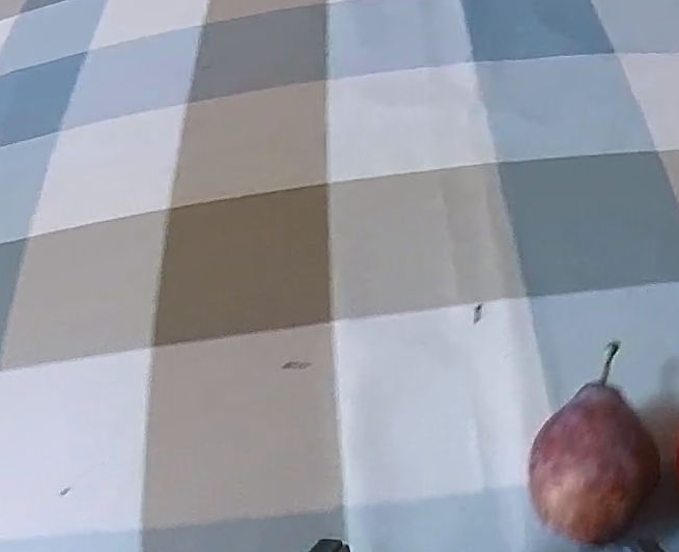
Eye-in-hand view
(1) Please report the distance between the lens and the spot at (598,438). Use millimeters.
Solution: About 185 mm.
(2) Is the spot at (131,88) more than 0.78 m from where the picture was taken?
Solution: No.
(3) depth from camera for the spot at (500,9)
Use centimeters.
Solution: About 35.5 cm.
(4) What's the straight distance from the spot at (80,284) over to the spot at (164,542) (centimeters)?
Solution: About 11.2 cm.
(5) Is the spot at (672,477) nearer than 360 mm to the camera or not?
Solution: Yes.
